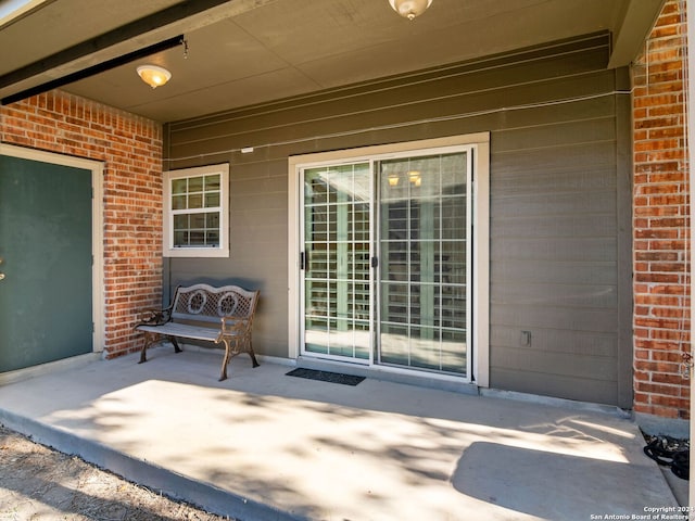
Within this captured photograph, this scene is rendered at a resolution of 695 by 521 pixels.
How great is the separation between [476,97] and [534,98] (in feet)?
1.51

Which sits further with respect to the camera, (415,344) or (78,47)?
(415,344)

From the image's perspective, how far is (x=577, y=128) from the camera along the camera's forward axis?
299 centimetres

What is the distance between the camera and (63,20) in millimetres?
2461

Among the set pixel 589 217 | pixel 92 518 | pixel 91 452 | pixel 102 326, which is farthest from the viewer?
pixel 102 326

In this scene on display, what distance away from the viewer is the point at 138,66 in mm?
3344

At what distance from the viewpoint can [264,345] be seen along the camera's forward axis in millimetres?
4324

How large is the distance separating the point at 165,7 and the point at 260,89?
165 centimetres

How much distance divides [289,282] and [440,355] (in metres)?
1.73

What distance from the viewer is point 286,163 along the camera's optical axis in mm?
4203

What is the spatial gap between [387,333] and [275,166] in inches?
85.0

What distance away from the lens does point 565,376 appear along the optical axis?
9.89ft

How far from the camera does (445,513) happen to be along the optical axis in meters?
1.79

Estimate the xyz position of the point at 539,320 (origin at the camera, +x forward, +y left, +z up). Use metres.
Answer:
(3.10, -1.53, -0.48)

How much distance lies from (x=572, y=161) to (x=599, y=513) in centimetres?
235

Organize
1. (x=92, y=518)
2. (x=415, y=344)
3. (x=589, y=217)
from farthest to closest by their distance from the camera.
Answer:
(x=415, y=344) → (x=589, y=217) → (x=92, y=518)

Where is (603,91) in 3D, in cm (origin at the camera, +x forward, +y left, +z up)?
(292, -192, 127)

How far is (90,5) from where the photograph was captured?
231cm

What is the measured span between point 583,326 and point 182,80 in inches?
161

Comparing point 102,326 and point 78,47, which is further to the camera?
point 102,326

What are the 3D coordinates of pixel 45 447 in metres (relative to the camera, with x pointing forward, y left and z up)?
(2.64, 2.06, -1.27)

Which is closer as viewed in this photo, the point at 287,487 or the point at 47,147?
the point at 287,487

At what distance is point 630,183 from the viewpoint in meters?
2.80
